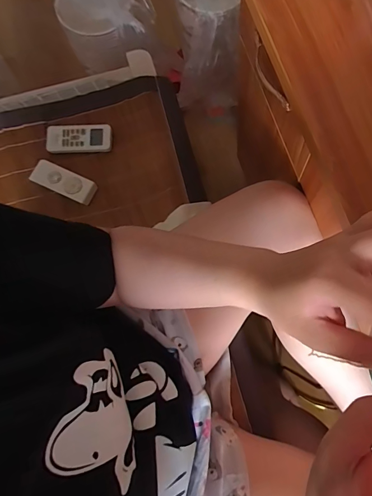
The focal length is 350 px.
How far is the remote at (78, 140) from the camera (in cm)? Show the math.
Edges: (45, 140), (112, 138)
Actual size ≈ 13.1 cm
Apparent size = √((112 − 45)² + (140 − 138)²) = 67 px
Distance from the camera = focal length × actual size / apparent size = 350 × 13.1 / 67 = 68.4 cm
